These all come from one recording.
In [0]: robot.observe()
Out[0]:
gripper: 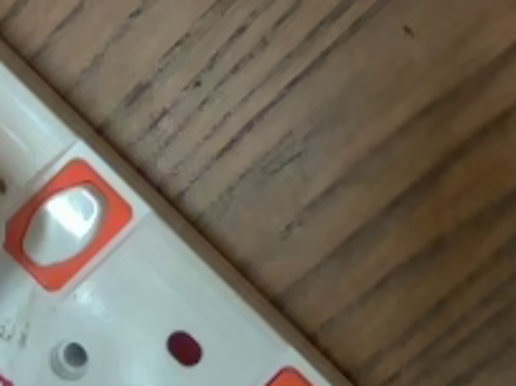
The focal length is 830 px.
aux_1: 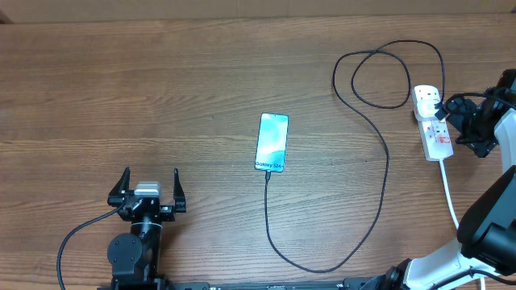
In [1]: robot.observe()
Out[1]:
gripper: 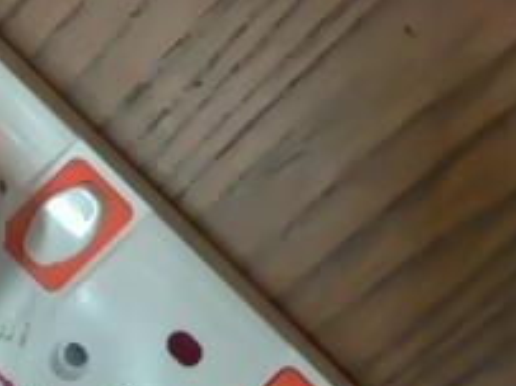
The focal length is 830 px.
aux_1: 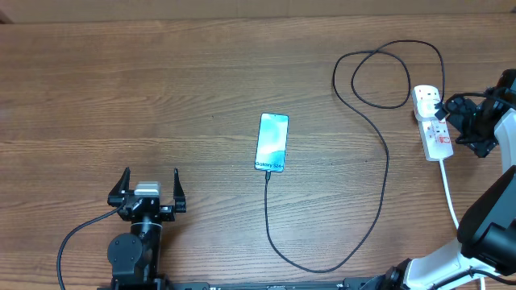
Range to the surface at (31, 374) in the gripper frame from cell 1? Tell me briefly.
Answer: 148 mm.
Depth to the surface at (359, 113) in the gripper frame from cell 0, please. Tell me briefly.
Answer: Depth: 167 mm.
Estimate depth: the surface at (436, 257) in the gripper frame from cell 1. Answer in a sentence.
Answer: It's roughly 167 mm from the lens.
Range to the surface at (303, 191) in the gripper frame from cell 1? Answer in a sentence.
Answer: It's roughly 168 mm from the lens.
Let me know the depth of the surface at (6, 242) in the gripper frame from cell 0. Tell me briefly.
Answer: 147 mm or so.
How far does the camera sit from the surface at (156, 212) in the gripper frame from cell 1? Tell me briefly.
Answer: About 152 mm from the camera.
